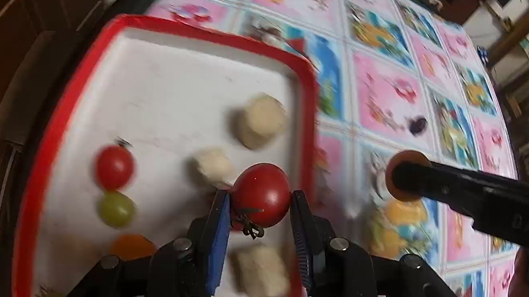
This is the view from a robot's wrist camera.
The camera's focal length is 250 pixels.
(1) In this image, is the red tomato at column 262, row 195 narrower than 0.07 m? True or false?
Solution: true
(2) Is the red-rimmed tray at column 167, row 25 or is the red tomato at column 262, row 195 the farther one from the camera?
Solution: The red-rimmed tray, I'd say.
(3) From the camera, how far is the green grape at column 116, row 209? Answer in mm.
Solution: Roughly 137 mm.
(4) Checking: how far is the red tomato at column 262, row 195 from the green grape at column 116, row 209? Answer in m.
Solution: Straight line: 0.101 m.
